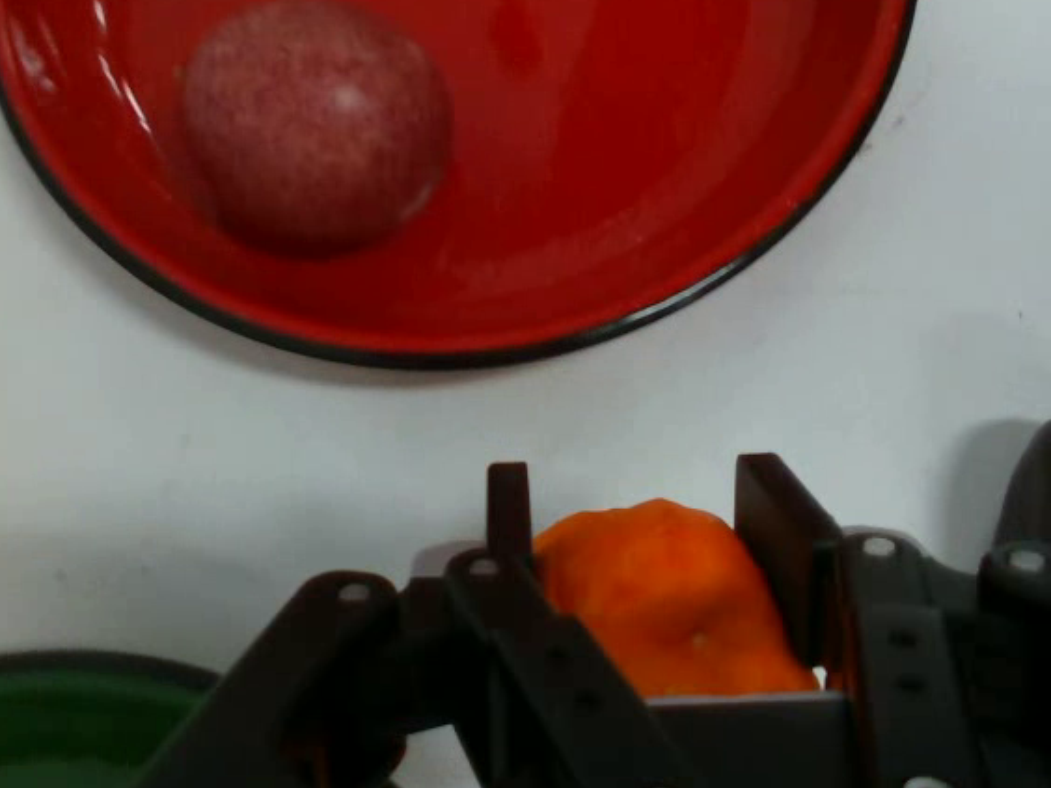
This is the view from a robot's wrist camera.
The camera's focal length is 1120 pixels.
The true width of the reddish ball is 0.062m.
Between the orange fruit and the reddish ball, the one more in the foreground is the orange fruit.
